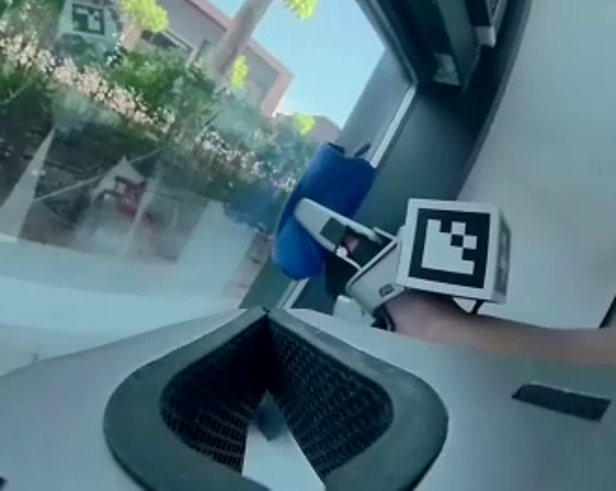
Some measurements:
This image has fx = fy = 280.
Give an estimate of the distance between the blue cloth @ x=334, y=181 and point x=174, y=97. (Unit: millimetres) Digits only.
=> 185
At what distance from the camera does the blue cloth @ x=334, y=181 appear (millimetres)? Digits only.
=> 279
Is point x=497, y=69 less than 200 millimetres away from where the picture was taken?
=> No
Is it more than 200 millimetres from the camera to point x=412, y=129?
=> Yes
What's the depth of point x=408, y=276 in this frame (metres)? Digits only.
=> 0.195
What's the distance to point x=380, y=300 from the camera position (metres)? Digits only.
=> 0.221
